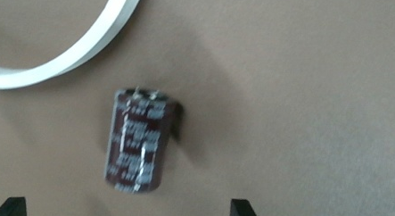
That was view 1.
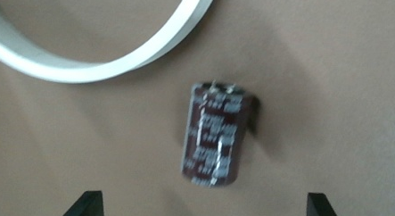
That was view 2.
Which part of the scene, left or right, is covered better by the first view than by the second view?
right
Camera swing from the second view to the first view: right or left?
right
